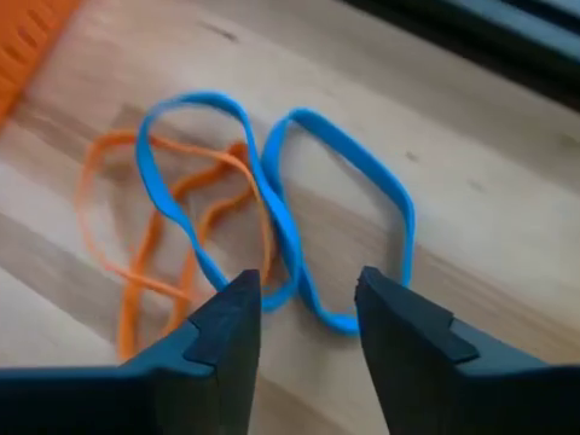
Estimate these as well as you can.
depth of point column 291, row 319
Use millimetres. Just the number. 123
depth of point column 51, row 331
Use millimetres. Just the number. 126
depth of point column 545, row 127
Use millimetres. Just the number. 131
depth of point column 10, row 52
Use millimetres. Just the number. 125
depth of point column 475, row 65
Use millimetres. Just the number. 135
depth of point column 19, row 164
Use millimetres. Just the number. 136
